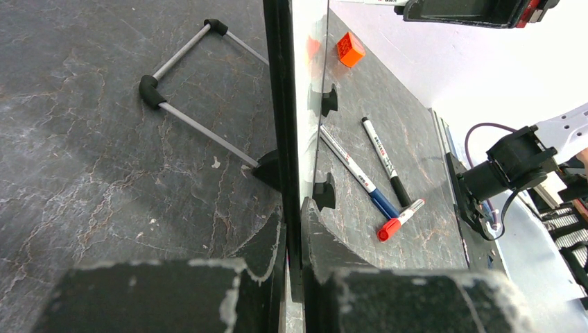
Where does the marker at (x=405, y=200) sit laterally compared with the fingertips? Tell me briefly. 137 millimetres right, more or less.
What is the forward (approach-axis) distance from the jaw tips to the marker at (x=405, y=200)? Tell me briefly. 128 millimetres ahead.
